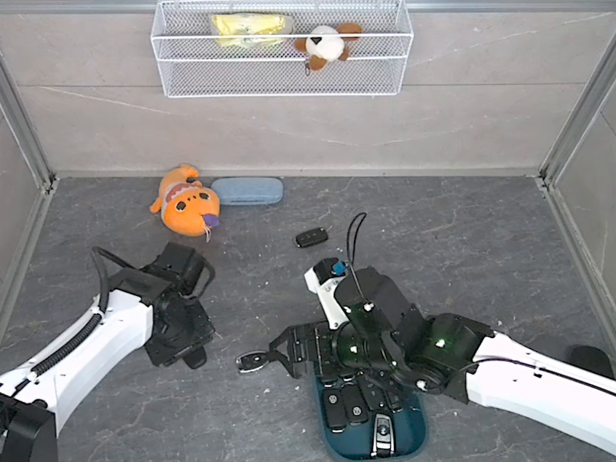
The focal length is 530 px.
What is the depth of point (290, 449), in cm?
84.8
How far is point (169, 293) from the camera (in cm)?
63.5
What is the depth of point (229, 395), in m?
0.902
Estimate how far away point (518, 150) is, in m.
1.224
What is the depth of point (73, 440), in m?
0.864
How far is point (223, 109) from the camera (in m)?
1.138
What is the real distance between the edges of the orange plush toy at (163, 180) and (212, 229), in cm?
15.2
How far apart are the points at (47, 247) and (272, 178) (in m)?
0.502
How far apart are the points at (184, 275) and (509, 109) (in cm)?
81.6
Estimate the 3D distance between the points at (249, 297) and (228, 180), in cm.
30.6
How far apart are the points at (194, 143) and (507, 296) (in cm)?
73.8
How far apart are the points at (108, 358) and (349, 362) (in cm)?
29.2
